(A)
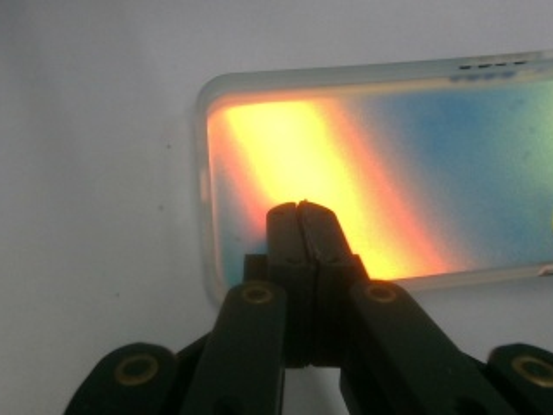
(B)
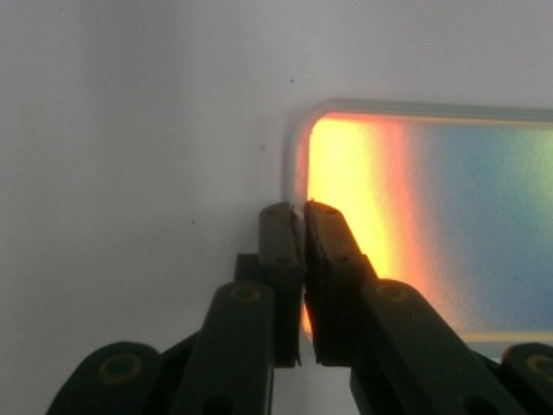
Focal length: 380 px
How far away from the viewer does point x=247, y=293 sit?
6.6 cm.

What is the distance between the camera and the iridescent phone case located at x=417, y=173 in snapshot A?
12.9 cm.

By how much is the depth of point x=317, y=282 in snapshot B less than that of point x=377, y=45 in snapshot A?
6.5 cm.

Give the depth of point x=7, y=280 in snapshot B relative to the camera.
10.6 cm.

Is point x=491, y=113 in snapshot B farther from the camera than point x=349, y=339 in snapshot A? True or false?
True.

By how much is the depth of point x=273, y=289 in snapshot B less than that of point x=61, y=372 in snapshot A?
3.5 cm.

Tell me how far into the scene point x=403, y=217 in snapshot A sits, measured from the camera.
12.5 cm.

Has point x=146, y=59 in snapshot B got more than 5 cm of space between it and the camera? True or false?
True.

